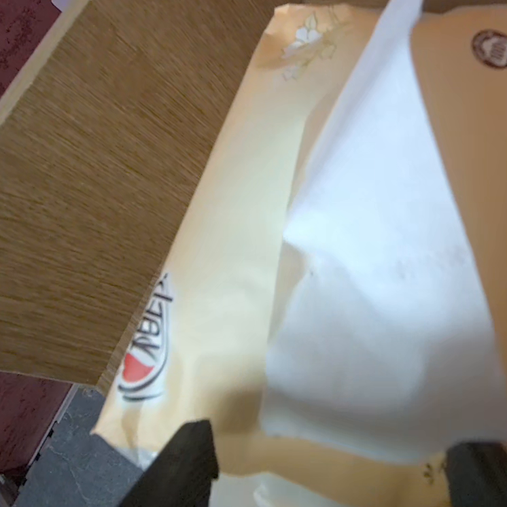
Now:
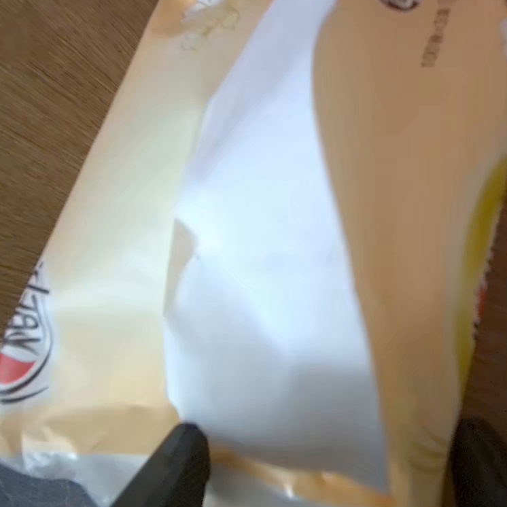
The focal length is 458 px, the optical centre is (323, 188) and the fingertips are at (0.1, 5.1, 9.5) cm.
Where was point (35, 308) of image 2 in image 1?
[160, 315]
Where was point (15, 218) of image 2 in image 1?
[125, 242]
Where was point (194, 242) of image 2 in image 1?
[304, 258]
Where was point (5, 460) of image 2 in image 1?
[124, 453]
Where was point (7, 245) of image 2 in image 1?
[117, 266]
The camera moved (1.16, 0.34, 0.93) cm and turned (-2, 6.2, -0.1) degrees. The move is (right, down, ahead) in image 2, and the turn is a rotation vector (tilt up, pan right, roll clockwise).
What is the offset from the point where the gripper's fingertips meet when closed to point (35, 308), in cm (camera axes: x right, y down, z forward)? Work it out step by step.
Same point in image 1: (160, 315)
Lens distortion: small
Corrected for the turn = (160, 315) rotated by (2, -6.2, 0.1) degrees = (103, 303)
Disparity in x = 103 - 35 = 68 px
Pixels from centre = 103 - 323 = -220 px
Depth = (focal length · move right - pixels from centre · move ahead) / disparity = (458 · 1.16 - (-220) · 0.93) / 68 = (531.28 - (-204.6)) / 68 = 735.88 / 68 = 10.8 cm
Right of the camera = (x - centre x) · depth / focal length = (35 - 323) · 10.8 / 458 = -6.8 cm
Down from the camera = (y - centre y) · depth / focal length = (308 - 188) · 10.8 / 458 = 2.8 cm
From the fingertips = (right, down, depth) - fingertips = (-6.8, 2.8, 10.8) - (0.1, 5.1, 9.5) = (-6.9, -2.3, 1.3) cm
Would the fingertips close on that exact spot? no
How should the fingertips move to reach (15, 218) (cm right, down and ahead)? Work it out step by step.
Same point in image 1: (125, 242)
Lens distortion: small
Corrected for the turn = (125, 242) rotated by (2, -6.2, 0.1) degrees = (64, 228)
Disparity in x = 64 - 15 = 49 px
Pixels from centre = 64 - 323 = -259 px
Depth = (focal length · move right - pixels from centre · move ahead) / disparity = (458 · 1.16 - (-259) · 0.93) / 49 = (531.28 - (-240.87)) / 49 = 772.15 / 49 = 15.8 cm
Right of the camera = (x - centre x) · depth / focal length = (15 - 323) · 15.8 / 458 = -10.6 cm
Down from the camera = (y - centre y) · depth / focal length = (218 - 188) · 15.8 / 458 = 1.0 cm
From the fingertips = (right, down, depth) - fingertips = (-10.6, 1.0, 15.8) - (0.1, 5.1, 9.5) = (-10.7, -4.1, 6.3) cm
Would the fingertips close on that exact spot? no
